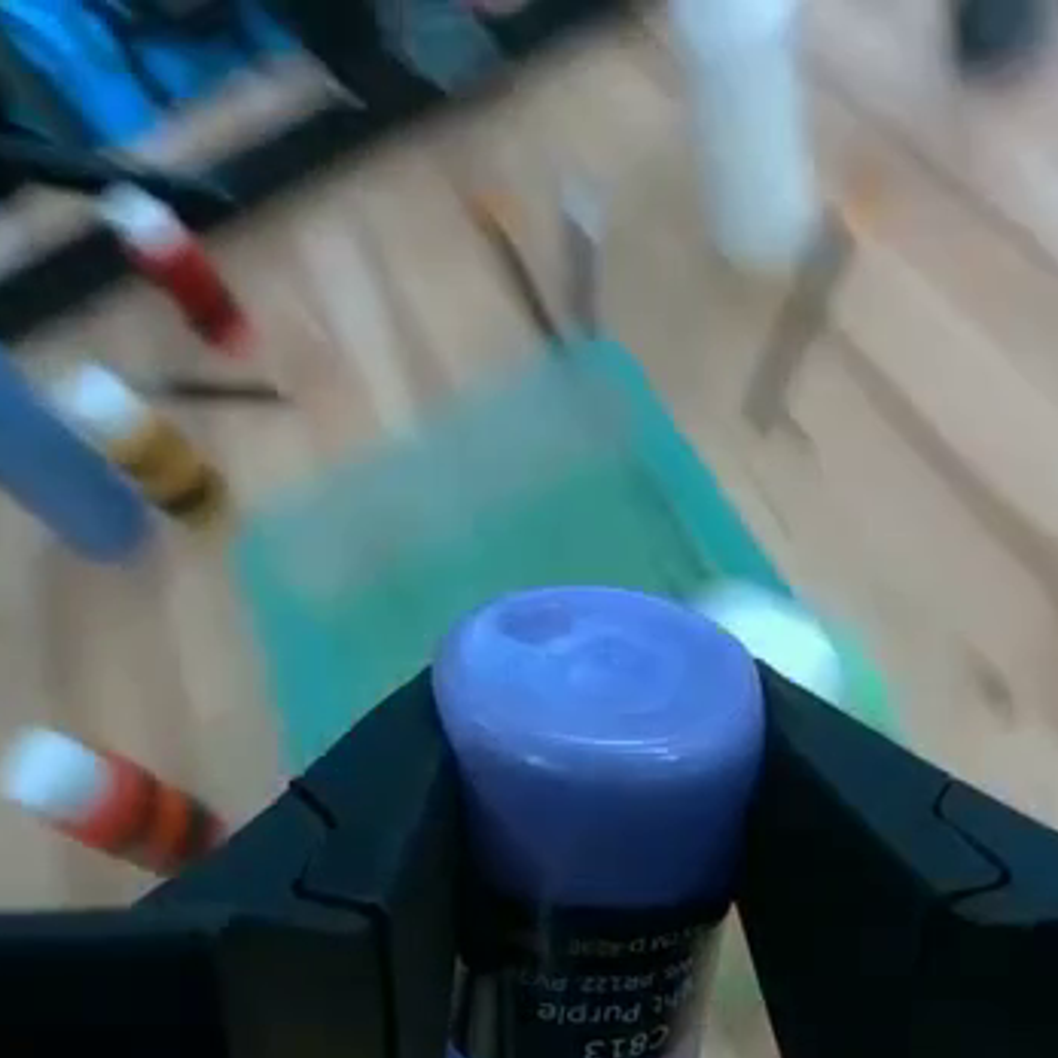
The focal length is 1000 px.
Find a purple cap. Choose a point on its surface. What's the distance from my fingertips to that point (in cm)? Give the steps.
Where the fingertips would meet: pixel (612, 710), depth: about 10.9 cm
Purple cap: pixel (599, 699), depth: about 8.7 cm
Forward = object depth - fingertip depth = 8.7 - 10.9 = -2.2 cm
Right of the fingertips: about -0.3 cm
Down from the fingertips: about -0.5 cm
Total distance = sqrt(forward^2 + right^2 + down^2) = sqrt((-2.2)^2 + (-0.3)^2 + (-0.5)^2) = 2.3 cm
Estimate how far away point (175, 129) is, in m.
0.79
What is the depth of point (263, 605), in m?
0.44
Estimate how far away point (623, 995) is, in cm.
8.8
